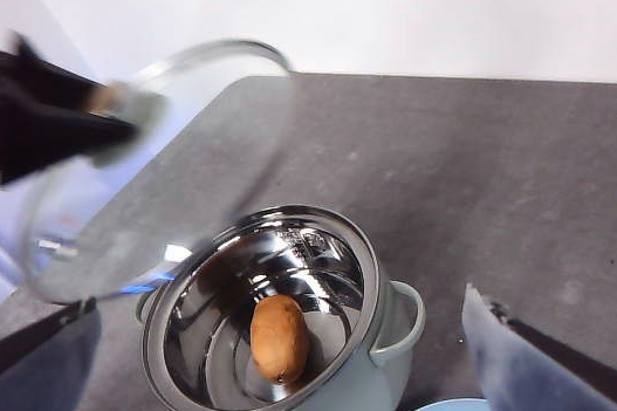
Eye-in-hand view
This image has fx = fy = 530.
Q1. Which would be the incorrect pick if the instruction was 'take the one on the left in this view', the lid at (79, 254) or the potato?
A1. The potato.

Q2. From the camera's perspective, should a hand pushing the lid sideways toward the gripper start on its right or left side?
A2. Left.

